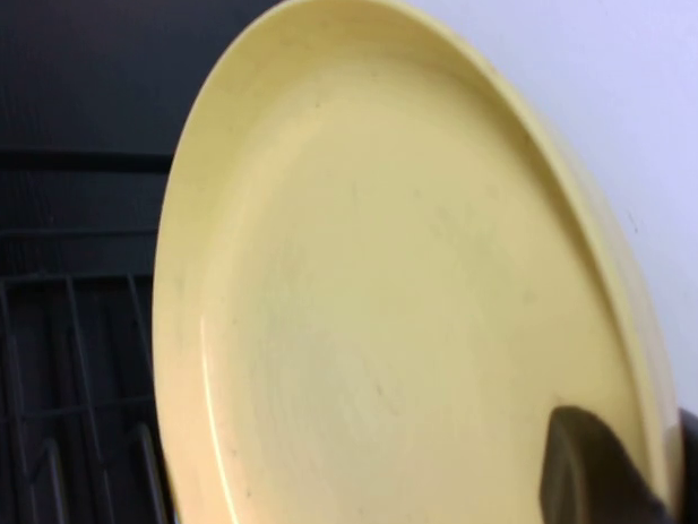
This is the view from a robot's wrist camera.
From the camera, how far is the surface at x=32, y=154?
Its depth is about 38.0 centimeters.

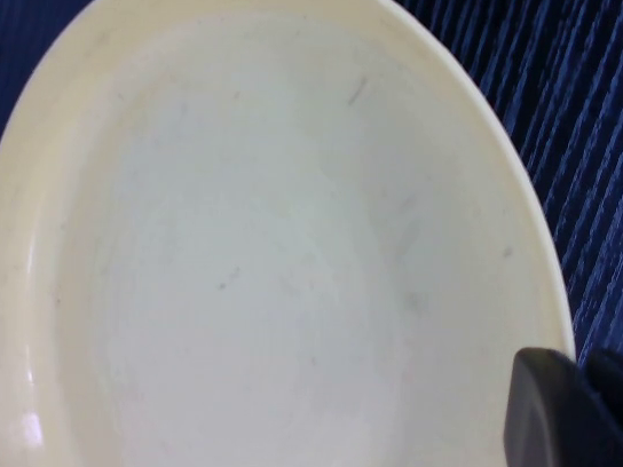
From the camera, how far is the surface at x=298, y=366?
Its depth is about 19.2 centimeters.

